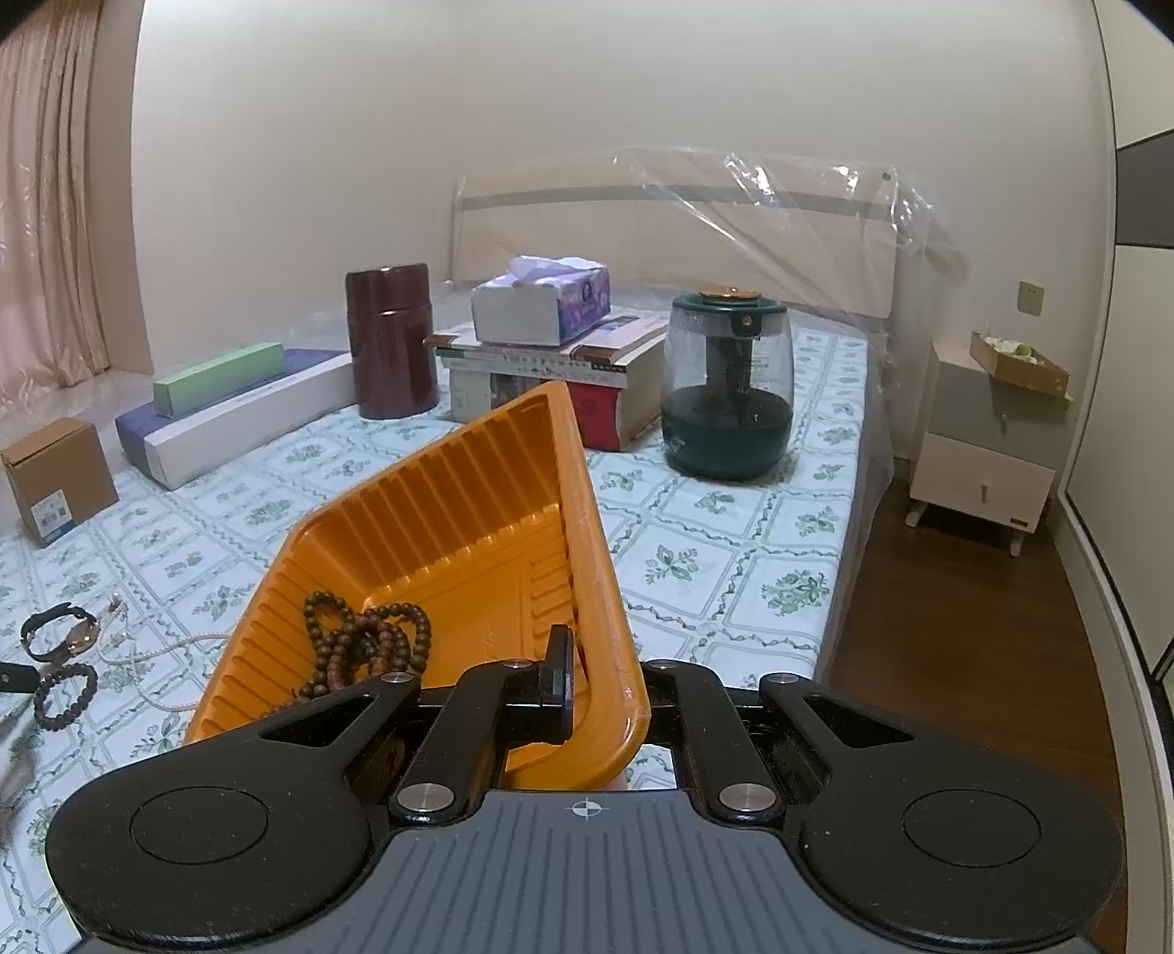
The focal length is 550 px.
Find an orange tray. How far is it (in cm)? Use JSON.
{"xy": [456, 514], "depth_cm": 33.2}
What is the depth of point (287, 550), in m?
0.31
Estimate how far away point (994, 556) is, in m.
1.21
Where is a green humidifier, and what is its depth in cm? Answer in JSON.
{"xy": [727, 390], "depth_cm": 44.2}
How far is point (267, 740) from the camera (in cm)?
6.0
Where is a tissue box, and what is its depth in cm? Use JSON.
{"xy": [544, 301], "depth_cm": 48.1}
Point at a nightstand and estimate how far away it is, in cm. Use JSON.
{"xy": [984, 456], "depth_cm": 111.5}
